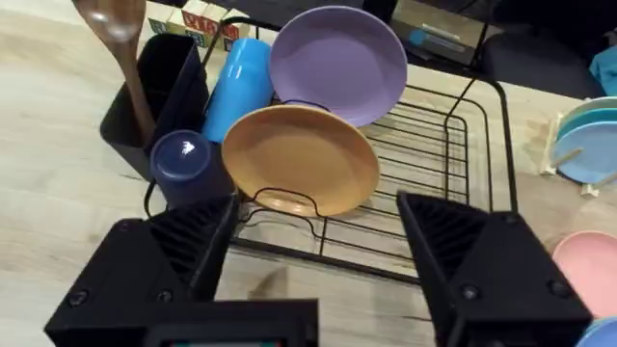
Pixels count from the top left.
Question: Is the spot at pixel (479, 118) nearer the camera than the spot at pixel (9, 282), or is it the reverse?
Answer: The spot at pixel (9, 282)

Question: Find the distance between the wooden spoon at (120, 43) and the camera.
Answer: 353 mm

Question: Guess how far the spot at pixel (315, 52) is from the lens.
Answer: 450 mm

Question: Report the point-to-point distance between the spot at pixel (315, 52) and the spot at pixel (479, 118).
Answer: 311 mm

